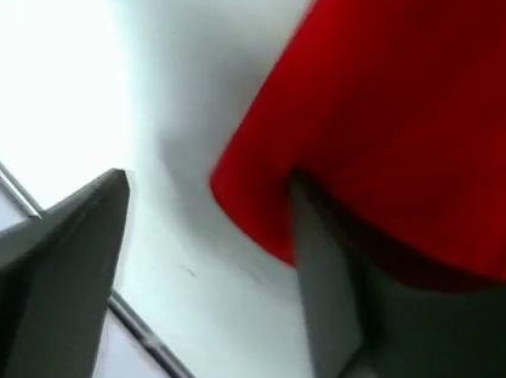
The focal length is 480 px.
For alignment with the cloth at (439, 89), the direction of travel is right.
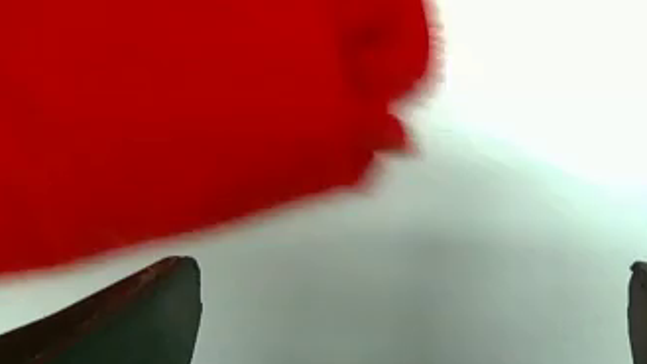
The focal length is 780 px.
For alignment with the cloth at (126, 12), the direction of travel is left.
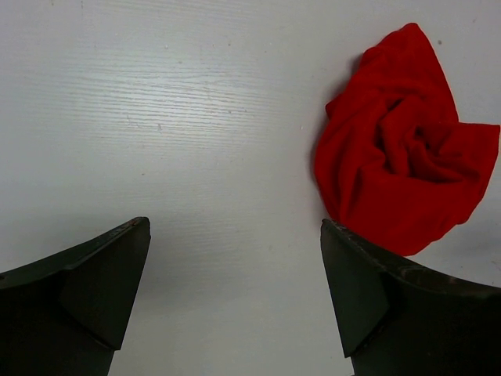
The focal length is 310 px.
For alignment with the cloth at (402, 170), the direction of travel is right.
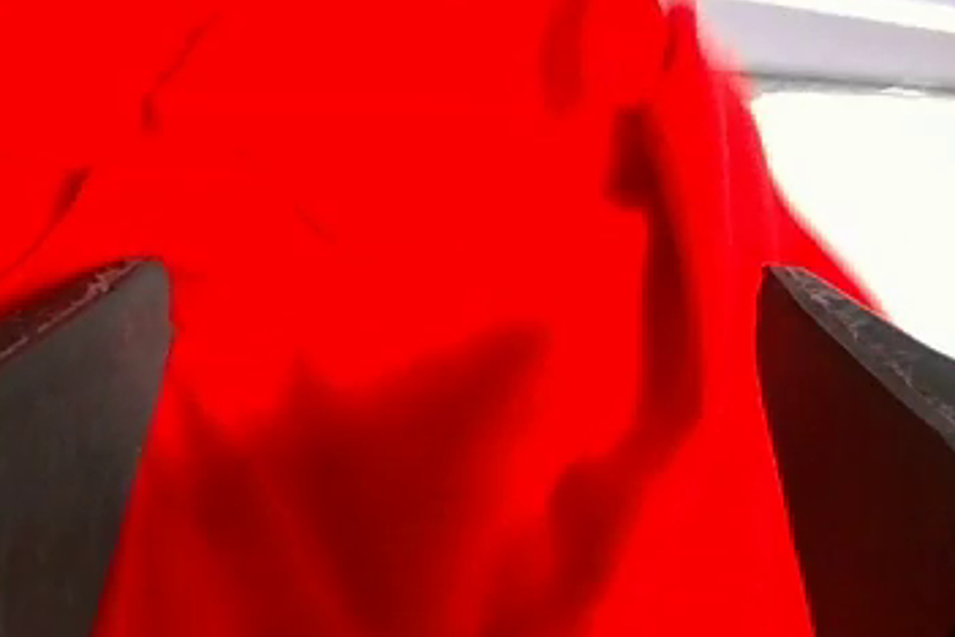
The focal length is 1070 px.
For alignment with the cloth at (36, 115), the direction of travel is left.
